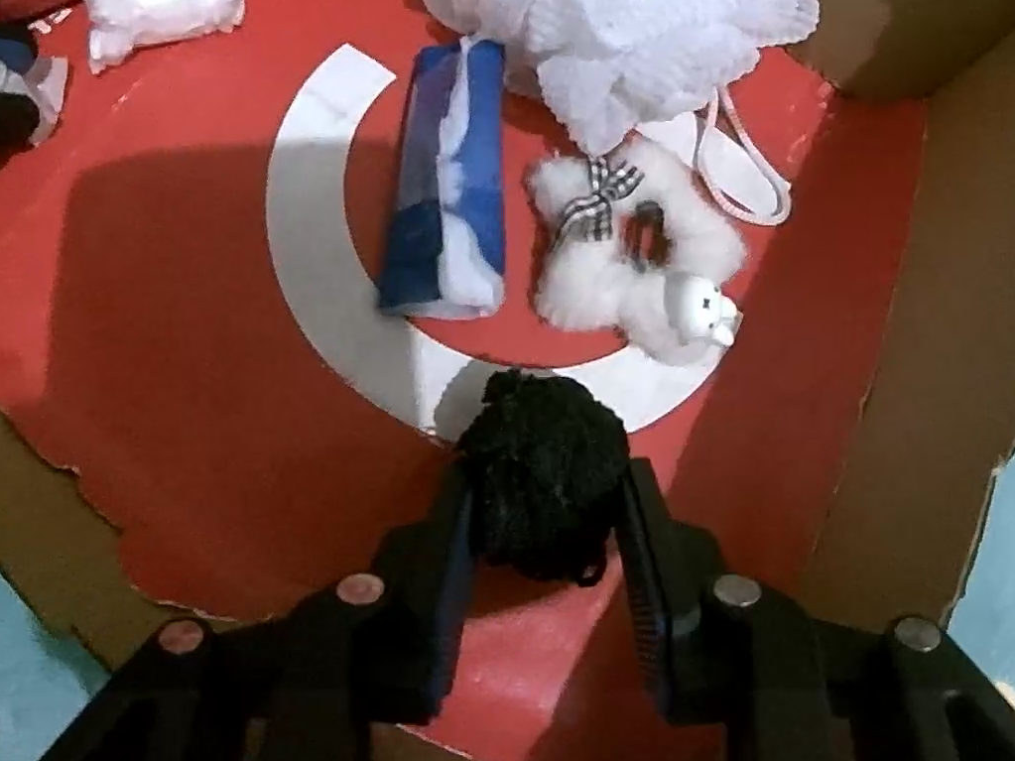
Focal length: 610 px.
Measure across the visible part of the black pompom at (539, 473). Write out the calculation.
True size ~ 3.9 cm
Edges: (521, 575), (558, 376)
Size in pixels = sqrt((558 - 521)**2 + (575 - 376)**2) = 202 px
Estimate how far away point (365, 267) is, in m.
0.138
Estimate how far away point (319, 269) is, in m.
0.135
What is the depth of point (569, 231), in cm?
14.3
